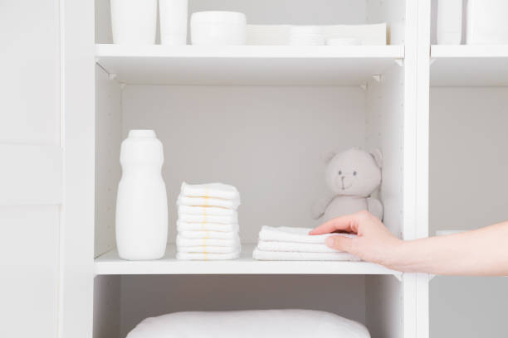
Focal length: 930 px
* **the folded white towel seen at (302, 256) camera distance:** 5 feet
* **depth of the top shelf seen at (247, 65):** 5 feet
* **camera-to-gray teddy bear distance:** 6 feet
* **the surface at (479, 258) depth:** 5 feet
